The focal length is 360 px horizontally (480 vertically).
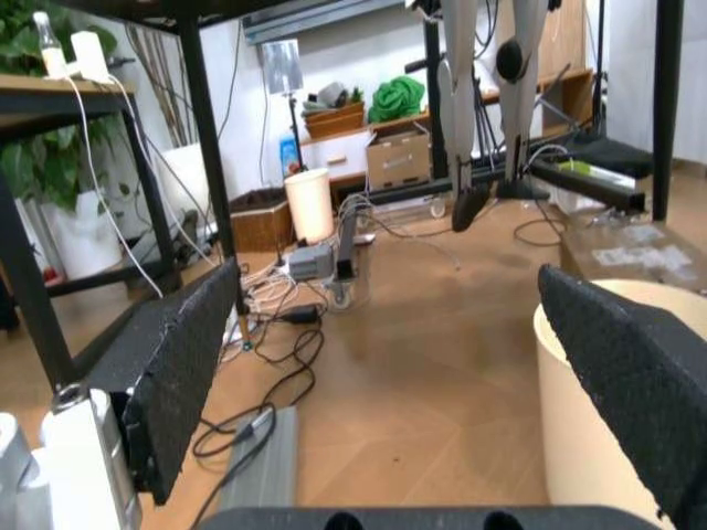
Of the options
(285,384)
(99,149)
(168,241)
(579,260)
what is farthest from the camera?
(99,149)

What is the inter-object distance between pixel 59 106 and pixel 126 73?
1636mm

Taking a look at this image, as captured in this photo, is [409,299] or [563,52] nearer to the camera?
[409,299]

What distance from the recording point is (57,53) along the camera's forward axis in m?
1.314

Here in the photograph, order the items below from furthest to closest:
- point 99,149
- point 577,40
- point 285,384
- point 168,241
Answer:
point 99,149 → point 577,40 → point 168,241 → point 285,384

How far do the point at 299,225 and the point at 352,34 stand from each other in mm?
1151

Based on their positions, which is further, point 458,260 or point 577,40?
point 577,40

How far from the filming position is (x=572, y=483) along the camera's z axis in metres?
0.467

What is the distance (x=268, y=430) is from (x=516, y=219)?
4.374ft

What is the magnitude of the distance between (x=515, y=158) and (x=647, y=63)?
1.104 meters

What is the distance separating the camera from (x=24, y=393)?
4.067ft

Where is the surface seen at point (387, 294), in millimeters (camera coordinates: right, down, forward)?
(133, 74, 1299)

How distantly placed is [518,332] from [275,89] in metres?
1.607

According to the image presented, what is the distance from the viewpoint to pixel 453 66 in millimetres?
1018

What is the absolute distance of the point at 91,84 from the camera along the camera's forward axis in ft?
4.326

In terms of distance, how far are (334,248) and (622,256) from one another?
1103mm

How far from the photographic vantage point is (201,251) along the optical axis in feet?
7.081

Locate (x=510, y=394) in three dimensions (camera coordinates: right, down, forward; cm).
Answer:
(35.2, 21.0, 78.4)

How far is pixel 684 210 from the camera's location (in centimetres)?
134.9

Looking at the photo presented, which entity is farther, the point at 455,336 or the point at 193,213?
the point at 193,213

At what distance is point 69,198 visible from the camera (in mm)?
2184

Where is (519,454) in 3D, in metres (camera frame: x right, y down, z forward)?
(0.313, 0.260, 0.659)

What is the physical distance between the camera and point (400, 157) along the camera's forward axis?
80.90 inches
